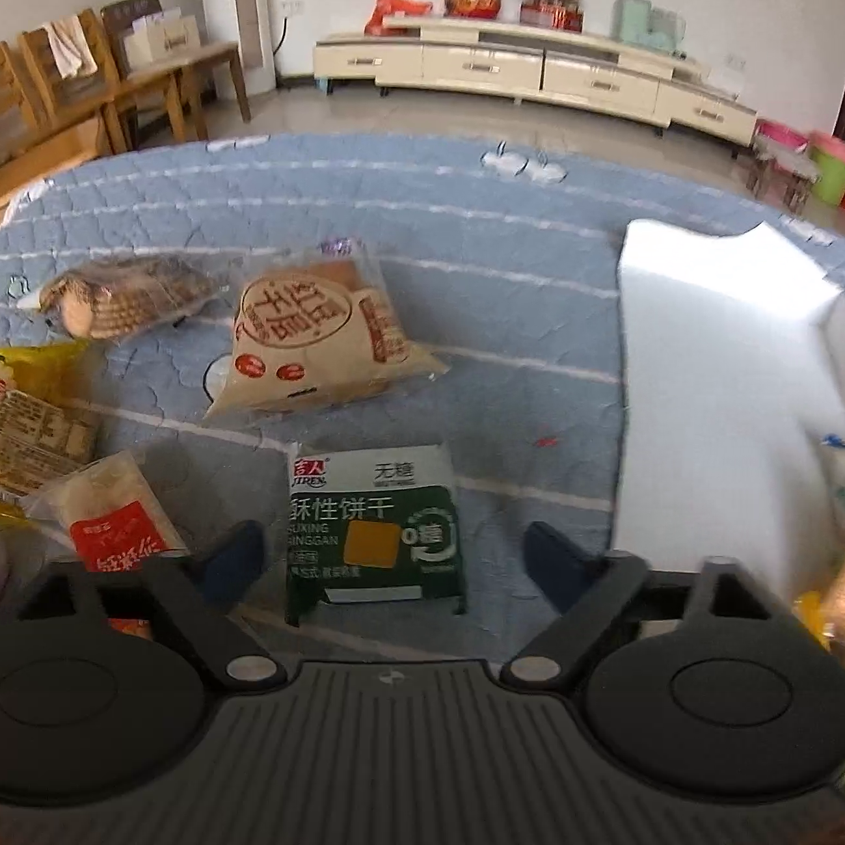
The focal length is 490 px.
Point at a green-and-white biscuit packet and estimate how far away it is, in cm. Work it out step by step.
Location: (375, 530)
Endpoints: (288, 540), (457, 527)
Apparent size = sqrt((457 - 288)^2 + (540 - 527)^2) = 169 px
Real size ≈ 5.0 cm
Distance from the camera = focal length * real size / apparent size = 490 * 5.0 / 169 = 14.5 cm
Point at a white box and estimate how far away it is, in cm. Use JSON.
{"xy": [723, 325], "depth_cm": 22.6}
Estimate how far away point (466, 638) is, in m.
0.139
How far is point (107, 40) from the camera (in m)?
1.272
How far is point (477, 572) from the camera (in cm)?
15.3
